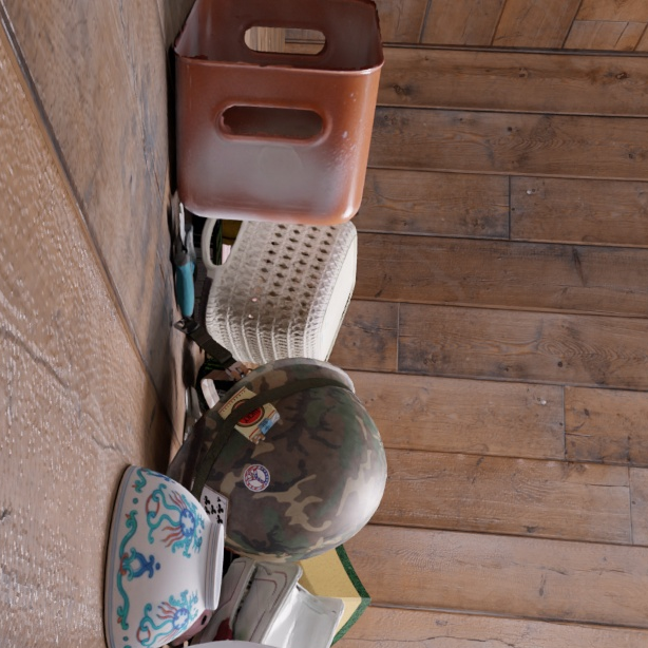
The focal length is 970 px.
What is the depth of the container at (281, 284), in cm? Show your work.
Edges: (209, 292), (353, 292)
Real size ≈ 16.0 cm
Size in pixels = 353 - 209 = 144 px
Distance = focal length · real size / size in pixels = 970 · 16.0 / 144 = 107.8 cm
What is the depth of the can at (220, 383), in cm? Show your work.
Edges: (201, 409), (245, 365)
Real size ≈ 7.3 cm
Size in pixels = √((245 - 201)² + (409 - 365)²) = 62 px
Distance = focal length · real size / size in pixels = 970 · 7.3 / 62 = 114.2 cm
